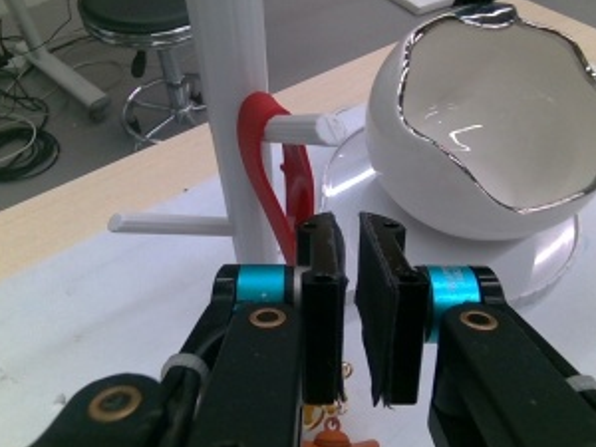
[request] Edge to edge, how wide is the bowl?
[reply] 12.3 cm
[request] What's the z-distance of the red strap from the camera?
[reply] 12.1 cm
